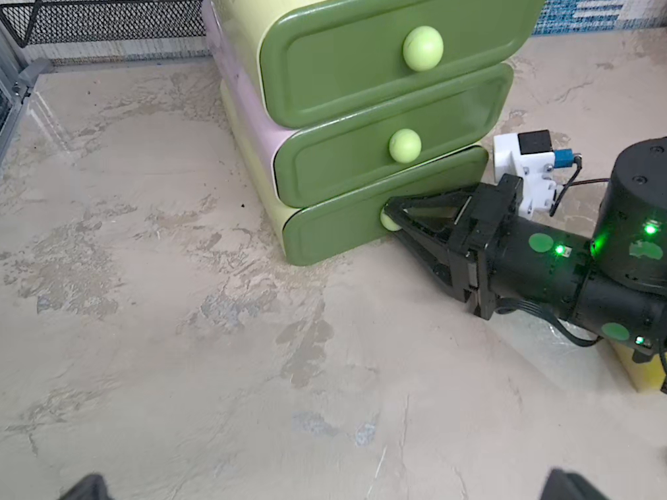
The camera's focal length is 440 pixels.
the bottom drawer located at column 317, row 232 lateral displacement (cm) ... left 1.5
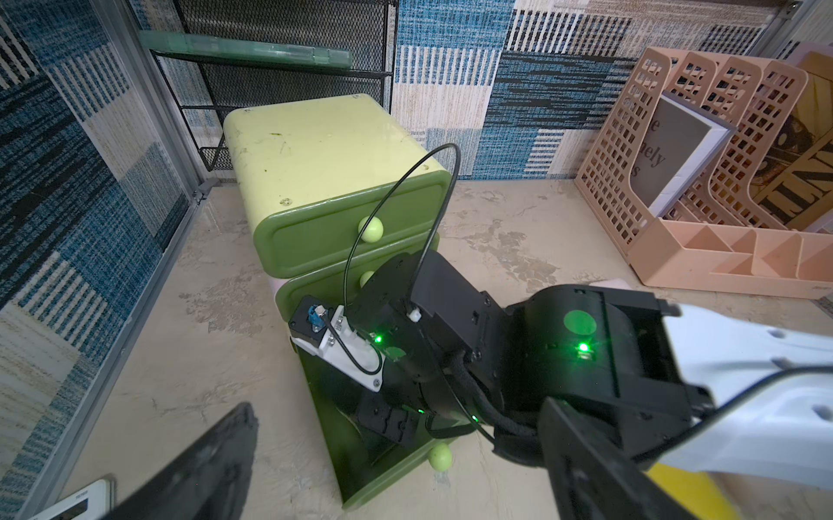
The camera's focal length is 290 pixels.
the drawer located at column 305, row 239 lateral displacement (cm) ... left 9.0
